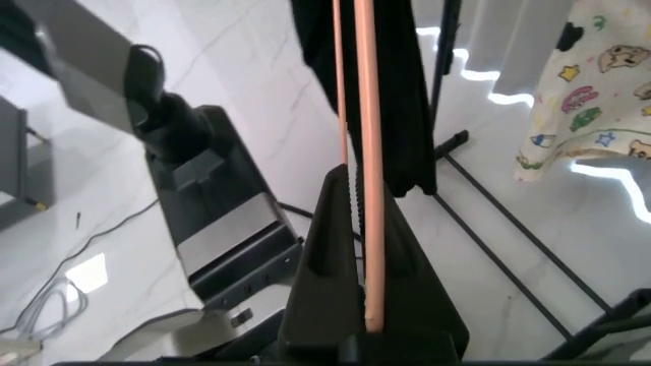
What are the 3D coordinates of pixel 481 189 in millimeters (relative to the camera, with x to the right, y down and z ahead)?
(571, 24, 1168)

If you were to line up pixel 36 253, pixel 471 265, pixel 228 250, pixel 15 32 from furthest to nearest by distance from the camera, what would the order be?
pixel 36 253, pixel 471 265, pixel 228 250, pixel 15 32

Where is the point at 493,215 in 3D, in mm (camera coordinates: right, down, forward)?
(591, 110, 1121)

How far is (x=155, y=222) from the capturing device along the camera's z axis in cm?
131.5

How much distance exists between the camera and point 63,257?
1.346 metres

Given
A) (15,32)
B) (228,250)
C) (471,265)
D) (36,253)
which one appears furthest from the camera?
(36,253)

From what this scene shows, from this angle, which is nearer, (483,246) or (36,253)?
(483,246)

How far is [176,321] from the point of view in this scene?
1.327 ft

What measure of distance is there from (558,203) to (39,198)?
7.173 feet

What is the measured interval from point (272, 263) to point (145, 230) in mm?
1078

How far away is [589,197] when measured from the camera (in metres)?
1.081

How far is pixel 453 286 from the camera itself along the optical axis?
41.00 inches

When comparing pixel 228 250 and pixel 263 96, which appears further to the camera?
pixel 263 96

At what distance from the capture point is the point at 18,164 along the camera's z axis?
144.9 cm

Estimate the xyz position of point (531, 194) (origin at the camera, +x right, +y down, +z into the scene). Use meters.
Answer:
(0.728, 0.041, 1.128)

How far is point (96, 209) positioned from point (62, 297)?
36.6 cm

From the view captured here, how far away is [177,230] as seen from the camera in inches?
18.11

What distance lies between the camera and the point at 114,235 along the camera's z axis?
133.5 centimetres

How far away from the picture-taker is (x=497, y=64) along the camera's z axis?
1423 mm

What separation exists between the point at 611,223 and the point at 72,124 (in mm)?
2415

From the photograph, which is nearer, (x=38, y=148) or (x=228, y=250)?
(x=228, y=250)

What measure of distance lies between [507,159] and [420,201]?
1.190 ft

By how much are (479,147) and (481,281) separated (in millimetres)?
507
